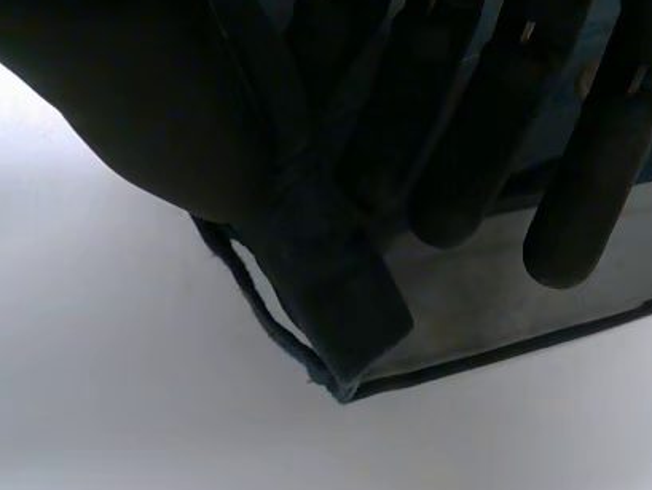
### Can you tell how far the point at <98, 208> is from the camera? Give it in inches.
~8.0 in.

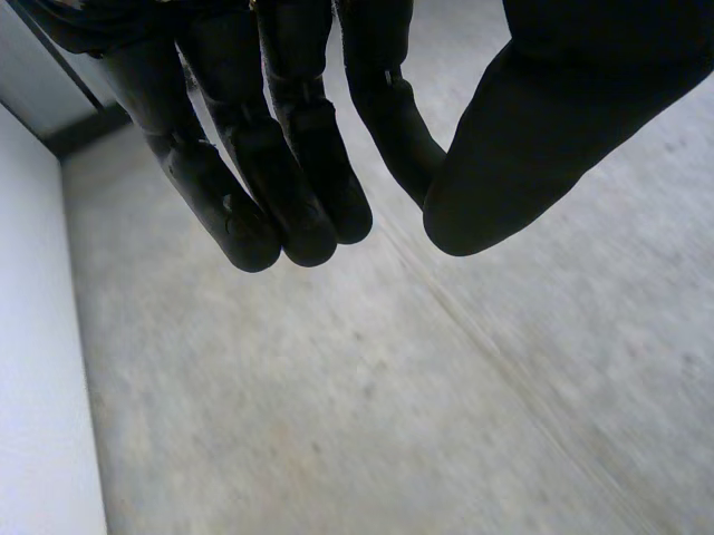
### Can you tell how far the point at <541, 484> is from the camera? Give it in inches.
~20.1 in.

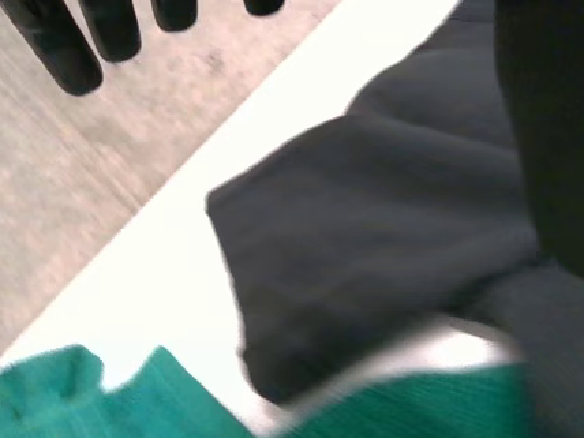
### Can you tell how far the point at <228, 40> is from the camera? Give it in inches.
~28.7 in.

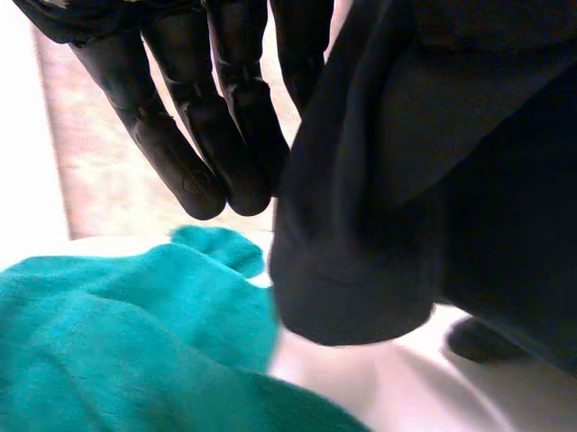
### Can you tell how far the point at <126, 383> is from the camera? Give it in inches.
~7.6 in.

